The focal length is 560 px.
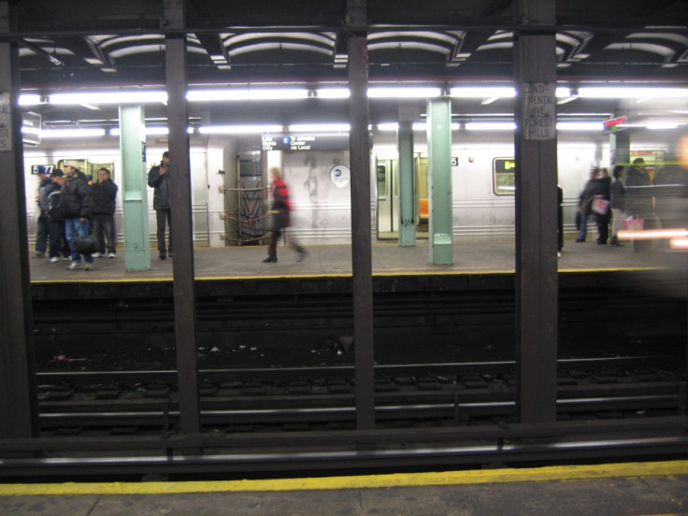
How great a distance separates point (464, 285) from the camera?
8125 mm

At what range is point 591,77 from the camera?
245 inches

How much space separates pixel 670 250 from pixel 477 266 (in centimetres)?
303

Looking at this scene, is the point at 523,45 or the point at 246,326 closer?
the point at 523,45

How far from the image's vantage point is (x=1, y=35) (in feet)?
10.8

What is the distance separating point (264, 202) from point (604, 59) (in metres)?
8.18

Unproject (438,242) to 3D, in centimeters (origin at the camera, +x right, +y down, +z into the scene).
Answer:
(160, -26, 945)

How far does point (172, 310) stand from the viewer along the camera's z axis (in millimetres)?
8062

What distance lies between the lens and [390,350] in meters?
7.80

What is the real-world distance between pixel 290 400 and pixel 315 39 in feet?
12.6

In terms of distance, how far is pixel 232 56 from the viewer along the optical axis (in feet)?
21.0

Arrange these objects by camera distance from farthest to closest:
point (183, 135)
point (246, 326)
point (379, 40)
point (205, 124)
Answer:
1. point (205, 124)
2. point (246, 326)
3. point (379, 40)
4. point (183, 135)

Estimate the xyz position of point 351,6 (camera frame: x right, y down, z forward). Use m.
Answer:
(0.04, -1.53, 3.41)

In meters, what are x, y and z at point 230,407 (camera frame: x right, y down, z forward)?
(-1.03, 1.35, 5.07)

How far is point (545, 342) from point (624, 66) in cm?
428

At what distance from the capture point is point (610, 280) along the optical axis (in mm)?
8031

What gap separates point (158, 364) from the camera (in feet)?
24.8

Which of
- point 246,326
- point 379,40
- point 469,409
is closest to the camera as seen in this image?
point 469,409

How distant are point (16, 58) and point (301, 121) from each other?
9.29m

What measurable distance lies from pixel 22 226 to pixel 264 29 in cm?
192

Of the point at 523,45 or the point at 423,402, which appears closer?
the point at 523,45

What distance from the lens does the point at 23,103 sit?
9633 mm

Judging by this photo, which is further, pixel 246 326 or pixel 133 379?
pixel 246 326
